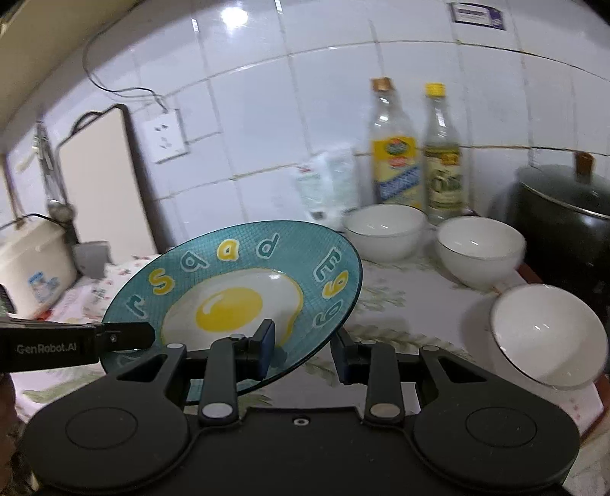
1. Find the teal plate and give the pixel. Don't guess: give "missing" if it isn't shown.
(244, 282)
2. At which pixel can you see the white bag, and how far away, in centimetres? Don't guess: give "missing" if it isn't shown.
(324, 187), 46.7 centimeters
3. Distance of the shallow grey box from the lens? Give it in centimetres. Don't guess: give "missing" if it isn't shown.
missing
